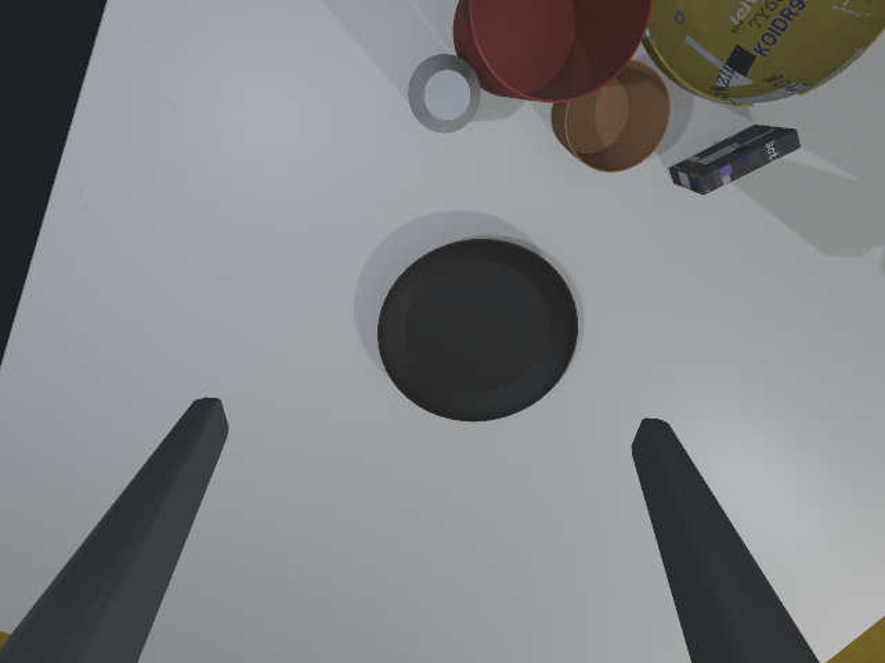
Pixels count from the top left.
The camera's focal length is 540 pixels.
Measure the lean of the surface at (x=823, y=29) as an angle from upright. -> 42°.
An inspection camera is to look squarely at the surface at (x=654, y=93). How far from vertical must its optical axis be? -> 86°.
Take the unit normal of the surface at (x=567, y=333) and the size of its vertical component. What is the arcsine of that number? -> 54°.
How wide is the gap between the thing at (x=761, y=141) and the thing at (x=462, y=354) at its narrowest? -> 14 cm.
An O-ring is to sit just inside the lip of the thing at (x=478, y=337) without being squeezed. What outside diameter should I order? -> 20 cm.
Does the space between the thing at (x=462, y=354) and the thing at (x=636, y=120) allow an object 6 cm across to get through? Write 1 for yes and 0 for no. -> 1
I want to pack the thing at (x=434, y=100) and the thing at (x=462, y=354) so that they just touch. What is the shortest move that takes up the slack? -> 10 cm.
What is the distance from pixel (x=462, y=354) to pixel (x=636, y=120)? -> 28 cm.
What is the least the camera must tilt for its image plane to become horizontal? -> 24°.
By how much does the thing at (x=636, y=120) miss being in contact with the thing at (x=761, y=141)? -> 5 cm.
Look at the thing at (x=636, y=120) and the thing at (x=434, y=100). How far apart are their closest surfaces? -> 7 cm.
